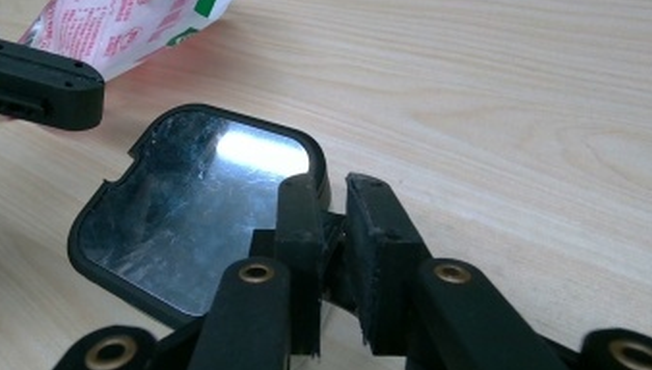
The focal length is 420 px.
At what distance from the camera does the point at (31, 247) appear?
A: 47.1 cm
B: 23.9 cm
=> B
In this image, which is closer: the point at (288, 52) or the point at (506, 97)?
A: the point at (288, 52)
B: the point at (506, 97)
=> B
Between the point at (353, 35) and the point at (242, 151), which is nearer the lens?
A: the point at (242, 151)
B: the point at (353, 35)
=> A
Which is the more distant of the point at (224, 137) and the point at (458, 253)?
A: the point at (458, 253)
B: the point at (224, 137)
=> A
how far apart the point at (224, 137) and the point at (242, 151)
=> 1.1 cm
dist the point at (458, 253) to the point at (506, 97)?
A: 10.4 cm
B: 17.8 cm
C: 30.7 cm
=> A
